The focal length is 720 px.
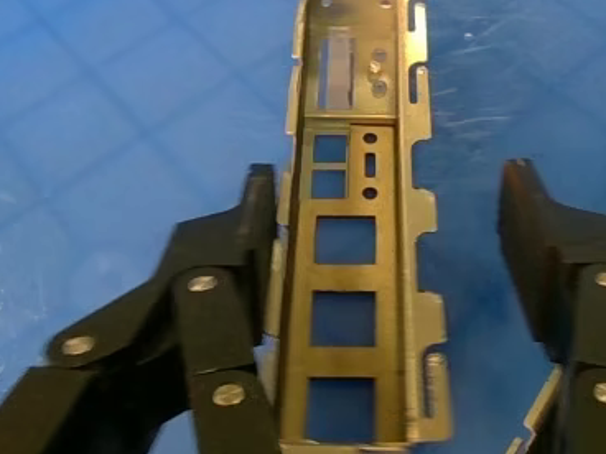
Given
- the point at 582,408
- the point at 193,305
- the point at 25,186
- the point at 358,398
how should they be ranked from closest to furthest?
1. the point at 582,408
2. the point at 193,305
3. the point at 358,398
4. the point at 25,186

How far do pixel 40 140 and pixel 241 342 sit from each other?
4.98 inches

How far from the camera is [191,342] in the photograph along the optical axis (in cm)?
10.7

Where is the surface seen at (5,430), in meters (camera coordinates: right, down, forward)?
(-0.037, 0.025, 0.094)

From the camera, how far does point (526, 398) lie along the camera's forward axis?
0.512 ft

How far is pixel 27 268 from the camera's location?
0.185 meters

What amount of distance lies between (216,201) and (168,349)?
8.1 cm

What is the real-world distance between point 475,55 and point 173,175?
0.095 metres

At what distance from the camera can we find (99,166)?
0.657ft

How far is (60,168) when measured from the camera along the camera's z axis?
20.1 centimetres

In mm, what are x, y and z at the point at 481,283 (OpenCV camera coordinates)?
(43, 13, 171)

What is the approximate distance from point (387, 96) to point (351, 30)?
23mm

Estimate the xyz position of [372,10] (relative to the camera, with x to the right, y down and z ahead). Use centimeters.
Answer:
(2.0, -6.1, 19.7)

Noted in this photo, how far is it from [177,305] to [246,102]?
102 millimetres

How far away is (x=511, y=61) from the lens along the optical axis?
0.676 ft

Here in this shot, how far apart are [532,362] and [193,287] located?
8.3 cm

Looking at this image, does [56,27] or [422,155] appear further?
[56,27]

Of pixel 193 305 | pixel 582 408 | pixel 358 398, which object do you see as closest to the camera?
pixel 582 408

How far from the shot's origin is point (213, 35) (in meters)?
0.223

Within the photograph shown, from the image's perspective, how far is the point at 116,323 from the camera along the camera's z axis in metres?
0.115

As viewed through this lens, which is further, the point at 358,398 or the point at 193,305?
the point at 358,398

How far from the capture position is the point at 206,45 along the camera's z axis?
0.221 m
